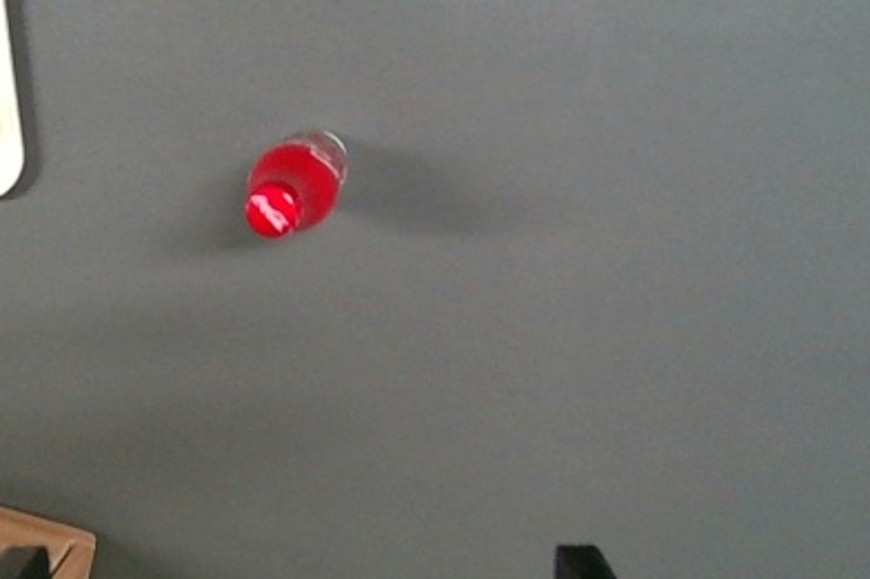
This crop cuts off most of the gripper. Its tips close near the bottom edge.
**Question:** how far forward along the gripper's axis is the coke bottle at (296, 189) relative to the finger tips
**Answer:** About 294 millimetres, forward only.

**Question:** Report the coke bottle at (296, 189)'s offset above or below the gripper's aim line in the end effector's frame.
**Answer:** Shift 56 millimetres up.

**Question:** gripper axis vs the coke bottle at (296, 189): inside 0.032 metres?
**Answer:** No.

